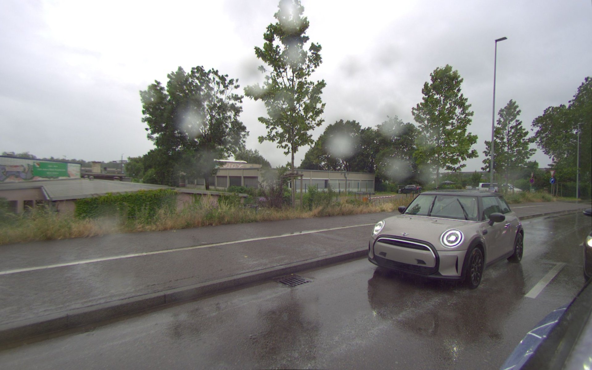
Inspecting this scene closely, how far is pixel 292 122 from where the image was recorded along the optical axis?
11370 mm

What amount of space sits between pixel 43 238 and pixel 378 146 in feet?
216

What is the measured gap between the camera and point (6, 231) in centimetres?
596

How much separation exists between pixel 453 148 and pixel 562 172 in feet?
106

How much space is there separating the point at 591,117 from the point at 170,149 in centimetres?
5448

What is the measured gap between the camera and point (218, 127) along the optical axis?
35.4 meters

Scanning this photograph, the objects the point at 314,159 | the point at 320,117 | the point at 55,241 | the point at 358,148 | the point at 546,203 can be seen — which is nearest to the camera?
the point at 55,241

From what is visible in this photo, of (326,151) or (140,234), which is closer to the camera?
(140,234)

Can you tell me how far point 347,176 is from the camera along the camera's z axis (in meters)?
60.0

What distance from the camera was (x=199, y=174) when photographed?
3620cm

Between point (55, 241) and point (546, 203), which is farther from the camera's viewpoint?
point (546, 203)

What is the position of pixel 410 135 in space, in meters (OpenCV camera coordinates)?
(24.62, -9.18, 63.35)

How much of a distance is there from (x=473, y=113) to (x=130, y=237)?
20102 mm

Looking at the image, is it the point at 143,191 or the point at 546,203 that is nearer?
the point at 143,191

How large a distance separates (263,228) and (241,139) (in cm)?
2921

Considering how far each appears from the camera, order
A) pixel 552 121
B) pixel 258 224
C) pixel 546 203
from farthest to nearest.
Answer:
1. pixel 552 121
2. pixel 546 203
3. pixel 258 224

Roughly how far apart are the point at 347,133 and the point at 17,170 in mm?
59337

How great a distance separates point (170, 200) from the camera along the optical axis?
63.1 feet

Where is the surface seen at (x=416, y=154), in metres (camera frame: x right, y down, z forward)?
(7.99, -1.68, 19.65)

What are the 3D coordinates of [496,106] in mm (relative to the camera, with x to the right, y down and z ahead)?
(15648, -5532, 23403)

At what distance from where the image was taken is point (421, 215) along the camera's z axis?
17.9ft

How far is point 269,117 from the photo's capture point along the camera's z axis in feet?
42.8

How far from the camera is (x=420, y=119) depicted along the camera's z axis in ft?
66.2
